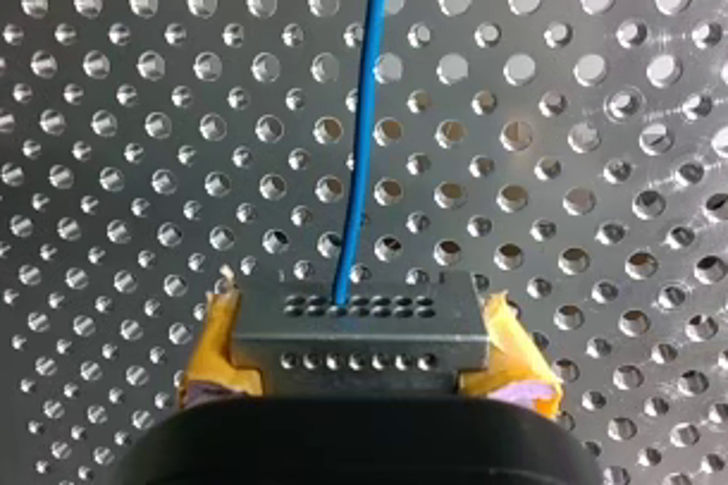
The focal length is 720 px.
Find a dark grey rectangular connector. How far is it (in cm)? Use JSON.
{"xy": [392, 342], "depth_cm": 11.5}
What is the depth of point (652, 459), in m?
0.25
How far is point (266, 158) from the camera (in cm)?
24.3
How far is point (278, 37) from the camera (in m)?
0.23
